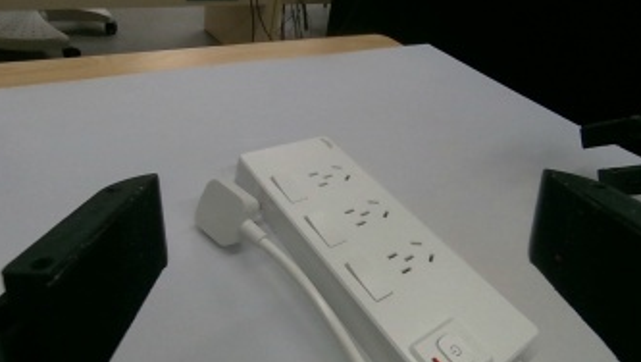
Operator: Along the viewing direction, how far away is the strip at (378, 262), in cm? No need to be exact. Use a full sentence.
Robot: Along the camera's viewing axis, the strip at (378, 262) is 26cm out.
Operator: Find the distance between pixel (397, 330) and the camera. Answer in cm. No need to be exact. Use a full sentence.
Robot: Along the camera's viewing axis, pixel (397, 330) is 22cm out.
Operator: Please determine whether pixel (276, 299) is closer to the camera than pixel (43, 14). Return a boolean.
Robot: true
